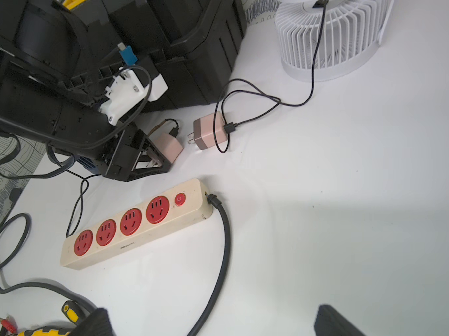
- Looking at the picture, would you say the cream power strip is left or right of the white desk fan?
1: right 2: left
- 2
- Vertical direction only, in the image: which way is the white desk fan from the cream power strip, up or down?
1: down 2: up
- 2
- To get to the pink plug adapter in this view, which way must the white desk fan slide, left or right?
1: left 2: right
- 1
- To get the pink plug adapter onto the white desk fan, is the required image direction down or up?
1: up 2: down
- 1
